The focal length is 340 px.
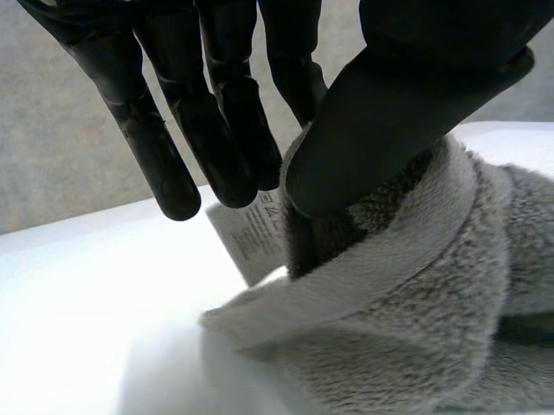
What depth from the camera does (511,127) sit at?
79.5cm

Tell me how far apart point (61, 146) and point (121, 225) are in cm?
20.0

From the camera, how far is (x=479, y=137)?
2.452ft

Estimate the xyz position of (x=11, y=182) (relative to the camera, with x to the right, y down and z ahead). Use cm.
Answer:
(-49.2, -5.1, 62.3)

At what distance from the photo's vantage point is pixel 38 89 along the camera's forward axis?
60.0 centimetres

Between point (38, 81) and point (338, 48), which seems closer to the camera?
point (38, 81)

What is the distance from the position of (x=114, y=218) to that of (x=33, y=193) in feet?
0.539

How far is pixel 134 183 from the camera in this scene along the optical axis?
0.695m

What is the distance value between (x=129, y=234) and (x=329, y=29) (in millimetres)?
596

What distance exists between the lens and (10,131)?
60.3cm

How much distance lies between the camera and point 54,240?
0.577 metres

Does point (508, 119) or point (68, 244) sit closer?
point (68, 244)

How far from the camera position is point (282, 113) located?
2.492ft

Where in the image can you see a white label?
[247, 234]

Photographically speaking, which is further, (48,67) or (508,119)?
(508,119)

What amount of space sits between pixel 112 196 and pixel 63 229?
0.109 meters

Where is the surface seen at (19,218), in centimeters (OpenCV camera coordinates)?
(-49.2, 1.5, 64.1)

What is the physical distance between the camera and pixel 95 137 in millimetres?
649
